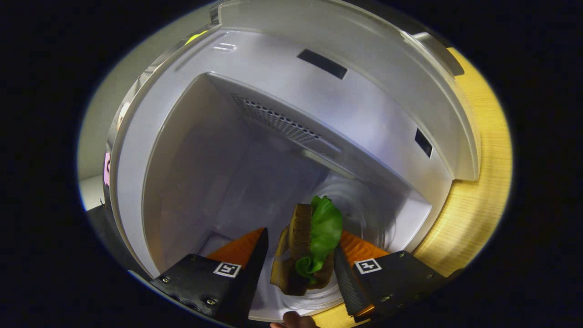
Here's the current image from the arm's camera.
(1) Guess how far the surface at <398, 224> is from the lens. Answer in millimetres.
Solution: ~101 mm
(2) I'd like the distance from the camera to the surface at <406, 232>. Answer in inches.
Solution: ~3.6 in
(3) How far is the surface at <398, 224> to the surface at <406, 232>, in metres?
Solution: ~0.013 m
